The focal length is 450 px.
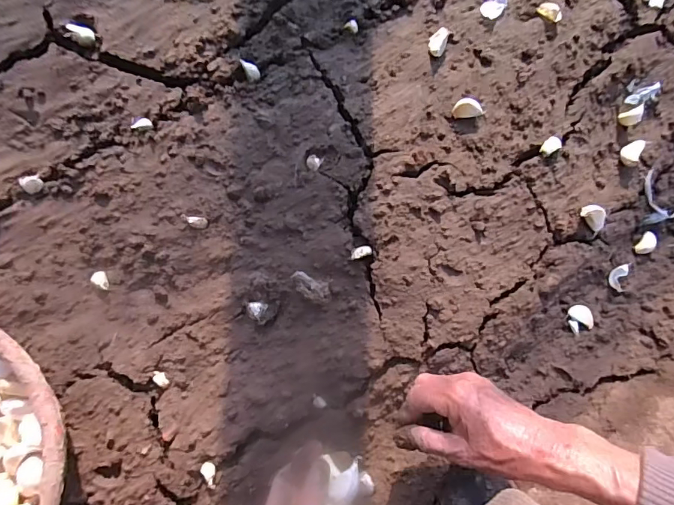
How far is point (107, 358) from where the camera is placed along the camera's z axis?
0.467m

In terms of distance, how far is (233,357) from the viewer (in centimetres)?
49.5

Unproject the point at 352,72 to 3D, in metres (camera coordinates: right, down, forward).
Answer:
(0.018, -0.205, 0.516)

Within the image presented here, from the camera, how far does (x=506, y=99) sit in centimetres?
51.0

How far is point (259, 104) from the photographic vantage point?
0.508m

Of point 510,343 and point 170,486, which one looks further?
point 510,343

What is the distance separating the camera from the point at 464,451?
0.352 metres

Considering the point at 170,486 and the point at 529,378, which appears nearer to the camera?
the point at 170,486

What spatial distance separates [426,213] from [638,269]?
29.1cm

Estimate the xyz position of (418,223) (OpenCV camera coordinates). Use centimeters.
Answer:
(8.8, -3.1, 48.9)

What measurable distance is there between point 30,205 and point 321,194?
29.3cm

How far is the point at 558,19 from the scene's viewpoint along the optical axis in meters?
0.518

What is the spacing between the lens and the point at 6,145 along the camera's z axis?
472 millimetres

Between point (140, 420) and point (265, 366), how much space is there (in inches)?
5.09

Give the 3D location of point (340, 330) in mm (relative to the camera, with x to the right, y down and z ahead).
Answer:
(4, 85, 496)

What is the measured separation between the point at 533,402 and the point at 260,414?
30.4 centimetres

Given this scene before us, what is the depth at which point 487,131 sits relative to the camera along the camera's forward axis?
0.507 metres

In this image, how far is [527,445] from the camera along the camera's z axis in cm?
32.9

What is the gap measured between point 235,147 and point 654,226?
526mm

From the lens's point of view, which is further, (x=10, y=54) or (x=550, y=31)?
(x=550, y=31)

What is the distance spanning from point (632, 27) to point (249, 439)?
0.650 meters
